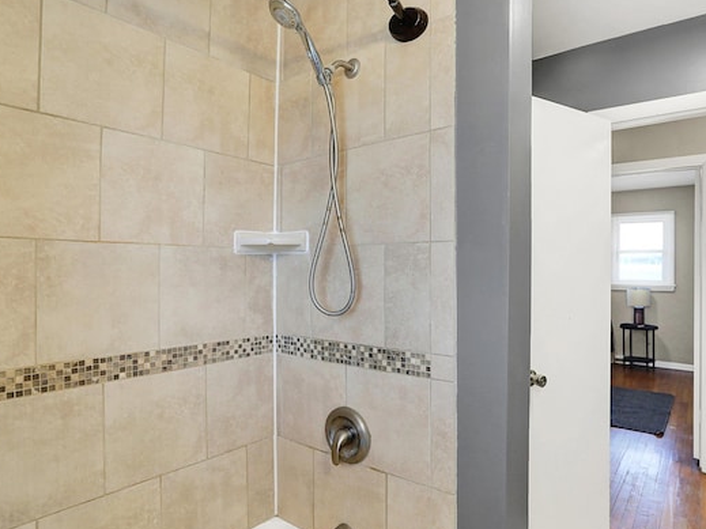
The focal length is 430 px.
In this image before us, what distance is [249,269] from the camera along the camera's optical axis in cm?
159

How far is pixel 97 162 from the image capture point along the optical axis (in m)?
1.22

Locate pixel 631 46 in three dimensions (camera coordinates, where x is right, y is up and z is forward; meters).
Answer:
(1.44, 1.12, 2.19)

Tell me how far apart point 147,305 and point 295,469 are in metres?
0.81

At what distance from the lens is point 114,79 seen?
4.12ft

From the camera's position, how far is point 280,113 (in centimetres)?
168

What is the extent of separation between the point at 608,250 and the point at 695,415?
6.77 feet

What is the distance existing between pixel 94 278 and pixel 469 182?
1060 millimetres

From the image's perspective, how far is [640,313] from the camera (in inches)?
236

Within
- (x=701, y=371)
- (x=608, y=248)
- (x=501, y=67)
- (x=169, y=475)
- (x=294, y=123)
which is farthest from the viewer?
(x=701, y=371)

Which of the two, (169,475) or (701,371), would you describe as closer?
(169,475)

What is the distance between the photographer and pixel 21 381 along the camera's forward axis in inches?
43.0

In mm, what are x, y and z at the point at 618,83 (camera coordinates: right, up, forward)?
(1397, 950, 2233)

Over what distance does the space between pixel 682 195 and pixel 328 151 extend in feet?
20.8

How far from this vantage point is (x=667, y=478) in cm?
285

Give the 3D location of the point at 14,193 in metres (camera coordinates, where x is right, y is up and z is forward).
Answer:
(-0.81, 0.17, 1.08)

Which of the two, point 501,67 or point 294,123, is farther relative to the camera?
point 294,123

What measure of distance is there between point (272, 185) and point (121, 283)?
65 centimetres

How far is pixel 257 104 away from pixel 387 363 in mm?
1051

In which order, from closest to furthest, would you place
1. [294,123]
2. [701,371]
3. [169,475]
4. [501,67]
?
[501,67]
[169,475]
[294,123]
[701,371]

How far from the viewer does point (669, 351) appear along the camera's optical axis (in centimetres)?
590

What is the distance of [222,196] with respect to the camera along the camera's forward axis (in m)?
1.51

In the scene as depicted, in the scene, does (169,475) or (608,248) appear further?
(608,248)
